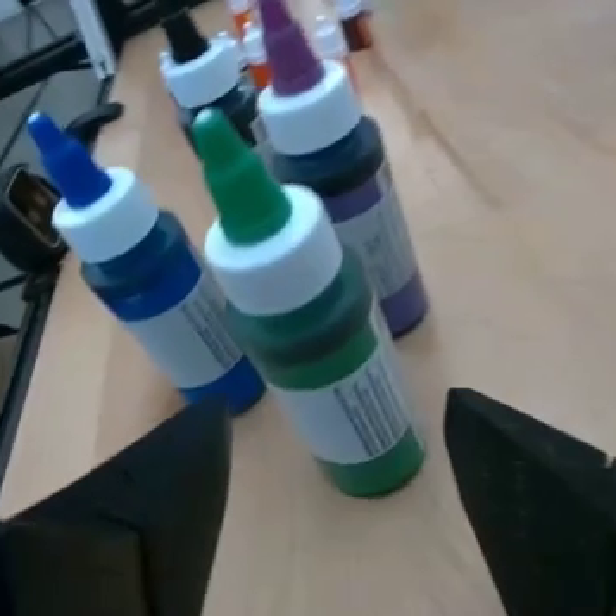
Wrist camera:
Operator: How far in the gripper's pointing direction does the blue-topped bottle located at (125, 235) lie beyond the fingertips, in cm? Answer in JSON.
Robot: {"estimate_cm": 6.1}
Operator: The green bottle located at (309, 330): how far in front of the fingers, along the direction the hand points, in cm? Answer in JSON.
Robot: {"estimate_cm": 2.1}
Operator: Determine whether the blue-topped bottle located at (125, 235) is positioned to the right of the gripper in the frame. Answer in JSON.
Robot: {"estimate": false}
